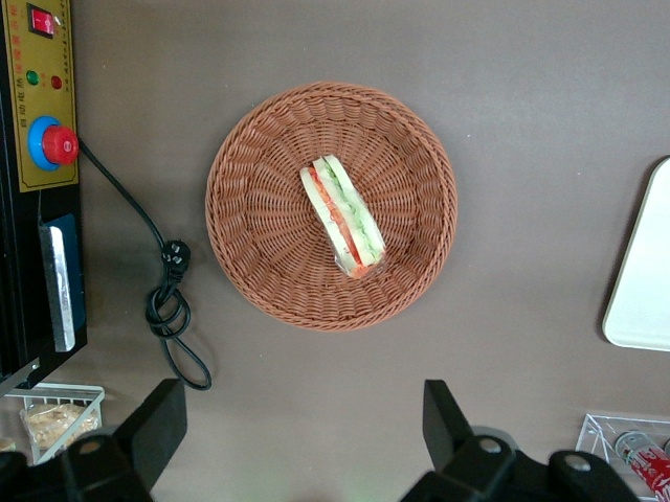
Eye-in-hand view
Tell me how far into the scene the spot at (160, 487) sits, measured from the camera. Approximately 25.9 inches.
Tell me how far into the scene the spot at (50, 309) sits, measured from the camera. Approximately 18.0 inches.
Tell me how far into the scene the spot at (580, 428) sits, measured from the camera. Approximately 24.3 inches.
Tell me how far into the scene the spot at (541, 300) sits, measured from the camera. Approximately 22.0 inches.
